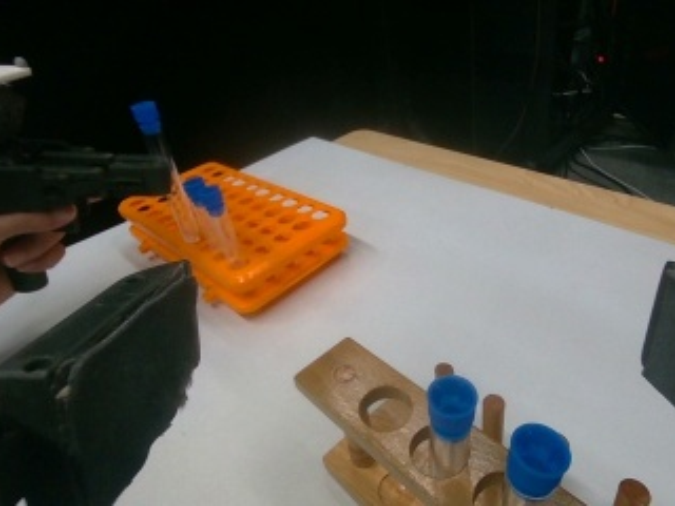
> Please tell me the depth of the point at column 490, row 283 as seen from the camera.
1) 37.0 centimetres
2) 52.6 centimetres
1) 37.0 centimetres
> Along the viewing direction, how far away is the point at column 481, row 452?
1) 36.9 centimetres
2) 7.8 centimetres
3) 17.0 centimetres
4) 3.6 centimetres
3) 17.0 centimetres
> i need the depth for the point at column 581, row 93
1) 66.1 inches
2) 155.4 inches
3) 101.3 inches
1) 66.1 inches
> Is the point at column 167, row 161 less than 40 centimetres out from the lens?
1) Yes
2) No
1) Yes
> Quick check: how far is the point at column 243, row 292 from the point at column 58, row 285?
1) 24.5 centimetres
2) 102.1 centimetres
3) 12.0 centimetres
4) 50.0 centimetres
1) 24.5 centimetres
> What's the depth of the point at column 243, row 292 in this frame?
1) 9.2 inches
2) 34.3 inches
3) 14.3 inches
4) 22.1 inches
3) 14.3 inches
